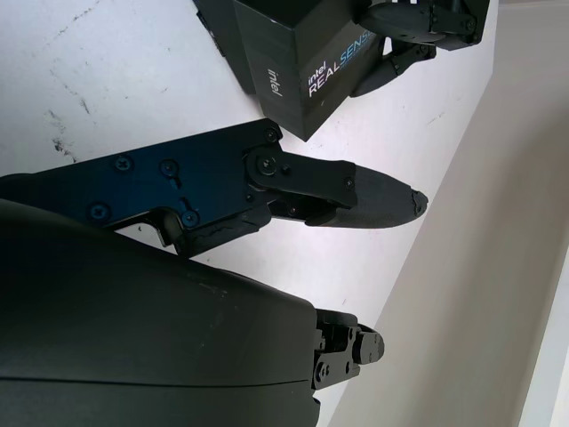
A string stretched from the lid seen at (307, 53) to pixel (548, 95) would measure 121.6 cm.
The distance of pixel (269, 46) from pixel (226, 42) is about 3.6 cm.
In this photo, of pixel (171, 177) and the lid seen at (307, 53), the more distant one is the lid seen at (307, 53).
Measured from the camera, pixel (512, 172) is 101.6 cm away.
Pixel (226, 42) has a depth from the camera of 20.3 cm.
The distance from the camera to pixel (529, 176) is 100.1 cm.
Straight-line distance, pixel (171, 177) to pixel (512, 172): 116.1 cm.
